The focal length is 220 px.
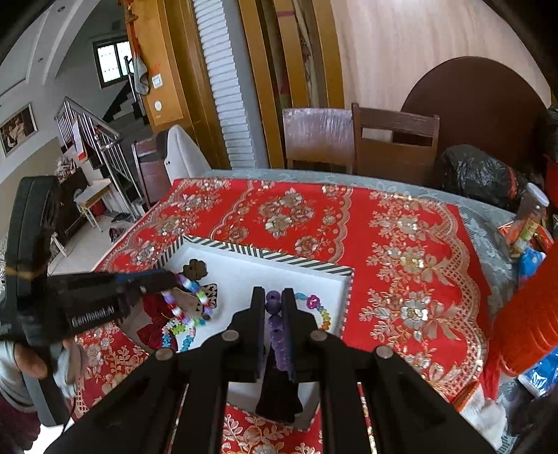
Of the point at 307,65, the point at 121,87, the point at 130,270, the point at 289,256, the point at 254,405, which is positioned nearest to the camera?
the point at 254,405

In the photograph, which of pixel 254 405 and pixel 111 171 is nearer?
pixel 254 405

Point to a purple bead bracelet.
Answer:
(276, 328)

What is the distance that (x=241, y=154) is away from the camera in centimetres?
119.3

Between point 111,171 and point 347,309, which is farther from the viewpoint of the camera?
point 111,171

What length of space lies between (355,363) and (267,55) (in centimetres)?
115.0

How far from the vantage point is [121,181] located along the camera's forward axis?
78.72 inches

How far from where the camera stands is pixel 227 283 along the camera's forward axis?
0.345 m

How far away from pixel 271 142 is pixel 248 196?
0.670 m

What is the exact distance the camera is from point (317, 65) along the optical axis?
0.759 metres

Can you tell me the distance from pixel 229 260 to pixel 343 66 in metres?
1.029

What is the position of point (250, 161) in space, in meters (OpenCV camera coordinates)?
(-0.109, -0.461, 1.206)

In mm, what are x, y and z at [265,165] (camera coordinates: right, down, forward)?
(-27, -468, 1310)

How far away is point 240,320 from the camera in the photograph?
9.0 cm

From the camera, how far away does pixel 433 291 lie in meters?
0.262

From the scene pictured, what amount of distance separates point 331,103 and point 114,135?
6.736 feet

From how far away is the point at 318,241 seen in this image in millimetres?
391

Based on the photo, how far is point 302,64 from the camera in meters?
0.722
